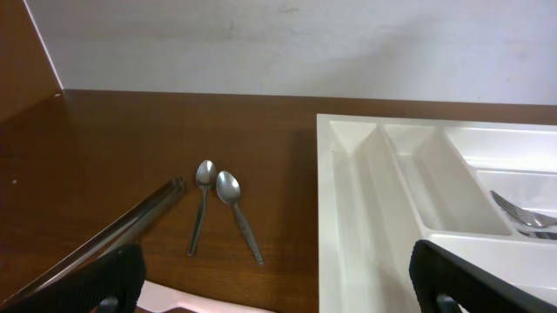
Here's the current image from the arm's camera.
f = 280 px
- Imagine looking back at the camera from the far side of the scene. Would the fork at (534, 220) be on your left or right compared to the utensil at (227, 183)?
- Left
- From the camera's view, which way should the gripper move to reach the fork at (534, 220): left or right?
- Right
